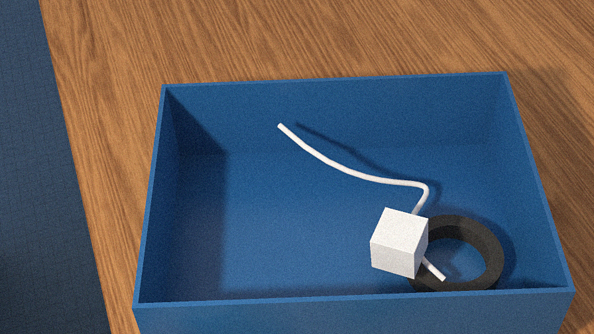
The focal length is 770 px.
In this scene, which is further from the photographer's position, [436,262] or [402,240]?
[436,262]

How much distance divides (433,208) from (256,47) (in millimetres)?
379

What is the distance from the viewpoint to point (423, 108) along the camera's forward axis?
0.923m

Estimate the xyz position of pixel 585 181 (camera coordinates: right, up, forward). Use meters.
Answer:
(0.350, -0.018, 0.931)

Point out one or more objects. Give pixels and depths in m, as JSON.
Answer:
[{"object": "block", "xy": [399, 242], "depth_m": 0.772}]

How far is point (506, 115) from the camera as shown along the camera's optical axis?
2.871 ft

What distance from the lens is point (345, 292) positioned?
83.2cm

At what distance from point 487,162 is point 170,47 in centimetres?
48.6

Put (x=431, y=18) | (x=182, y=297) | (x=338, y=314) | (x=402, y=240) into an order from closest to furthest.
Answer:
1. (x=338, y=314)
2. (x=402, y=240)
3. (x=182, y=297)
4. (x=431, y=18)

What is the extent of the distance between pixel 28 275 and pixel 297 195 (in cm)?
116.3

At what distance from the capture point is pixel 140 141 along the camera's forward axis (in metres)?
0.996

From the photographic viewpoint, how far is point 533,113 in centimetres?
101.1

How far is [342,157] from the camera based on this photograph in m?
0.964

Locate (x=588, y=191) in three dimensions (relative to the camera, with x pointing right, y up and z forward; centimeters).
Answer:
(35.0, -3.0, 92.0)

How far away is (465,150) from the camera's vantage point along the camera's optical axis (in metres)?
0.966

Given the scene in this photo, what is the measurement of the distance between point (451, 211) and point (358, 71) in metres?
0.273

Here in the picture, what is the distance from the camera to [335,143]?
0.965 m

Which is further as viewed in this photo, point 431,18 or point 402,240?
point 431,18
